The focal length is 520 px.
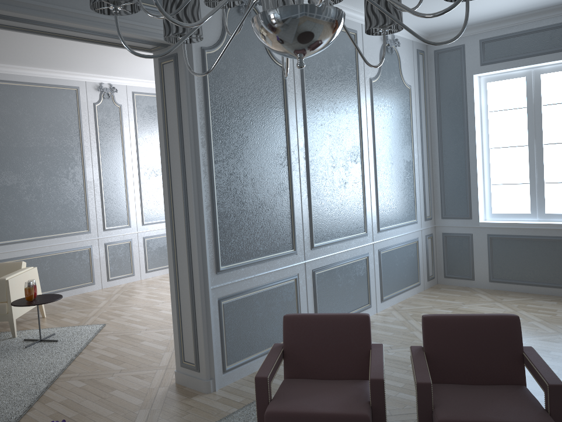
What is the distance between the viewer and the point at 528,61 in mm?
5009

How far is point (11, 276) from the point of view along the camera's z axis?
15.9 feet

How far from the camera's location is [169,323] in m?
4.93

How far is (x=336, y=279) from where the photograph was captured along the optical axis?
14.3ft

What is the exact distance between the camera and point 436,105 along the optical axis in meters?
5.66

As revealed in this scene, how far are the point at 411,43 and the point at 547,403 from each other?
163 inches

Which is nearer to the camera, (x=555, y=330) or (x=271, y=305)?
(x=271, y=305)

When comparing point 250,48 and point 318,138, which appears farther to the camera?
point 318,138

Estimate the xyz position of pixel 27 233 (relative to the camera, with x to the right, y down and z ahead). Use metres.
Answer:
(-2.94, 0.26, 5.98)

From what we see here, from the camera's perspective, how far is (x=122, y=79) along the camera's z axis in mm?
6847

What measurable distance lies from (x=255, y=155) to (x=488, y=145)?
307 cm

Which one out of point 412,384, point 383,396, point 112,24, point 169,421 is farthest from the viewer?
point 412,384

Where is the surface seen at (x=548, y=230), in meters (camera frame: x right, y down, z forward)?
(2.61, 0.19, 5.05)

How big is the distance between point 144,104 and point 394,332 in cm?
476

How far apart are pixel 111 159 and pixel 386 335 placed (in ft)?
14.3

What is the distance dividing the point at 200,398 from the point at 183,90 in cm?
191

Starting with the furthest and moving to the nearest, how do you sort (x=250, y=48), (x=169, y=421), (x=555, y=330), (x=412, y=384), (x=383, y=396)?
(x=555, y=330) > (x=250, y=48) > (x=412, y=384) > (x=169, y=421) > (x=383, y=396)

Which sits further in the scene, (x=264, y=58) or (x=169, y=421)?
(x=264, y=58)

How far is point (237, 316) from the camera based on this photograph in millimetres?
3479

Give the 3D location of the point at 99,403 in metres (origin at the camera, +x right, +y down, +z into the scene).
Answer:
(-1.13, 1.20, 3.25)

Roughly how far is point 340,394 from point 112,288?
5.01 m

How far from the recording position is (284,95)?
3831 millimetres

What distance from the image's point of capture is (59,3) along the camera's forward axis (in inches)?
99.8
